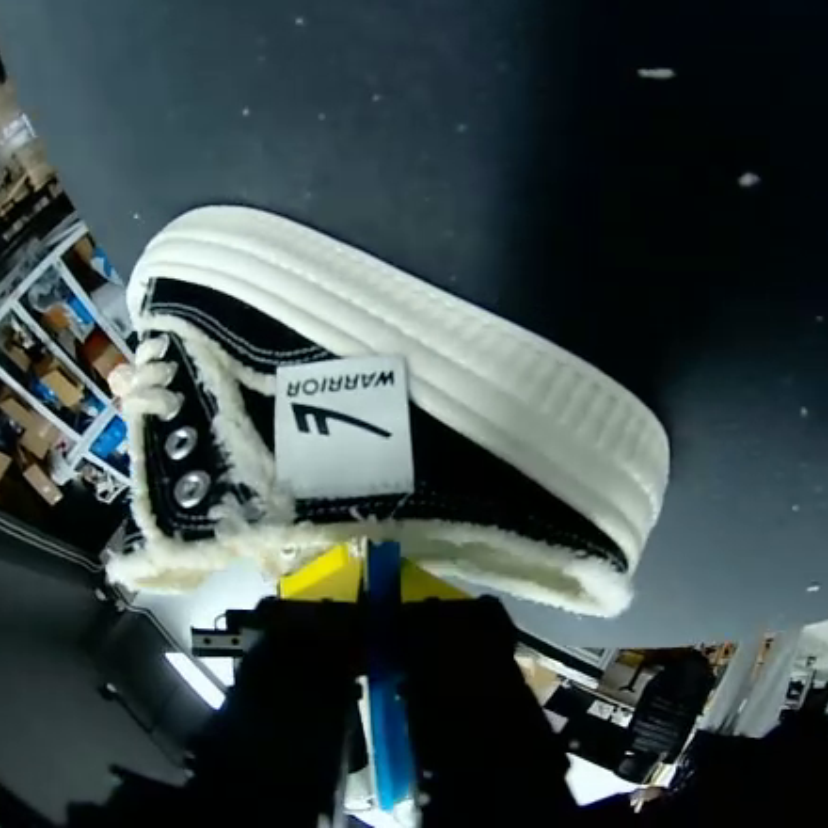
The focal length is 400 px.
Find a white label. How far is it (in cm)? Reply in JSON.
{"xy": [341, 418], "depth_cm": 9.7}
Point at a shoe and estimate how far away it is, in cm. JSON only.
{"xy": [542, 461], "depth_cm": 8.5}
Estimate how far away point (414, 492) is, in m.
0.091
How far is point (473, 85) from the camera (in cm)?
5.5
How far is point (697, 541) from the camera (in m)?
0.110
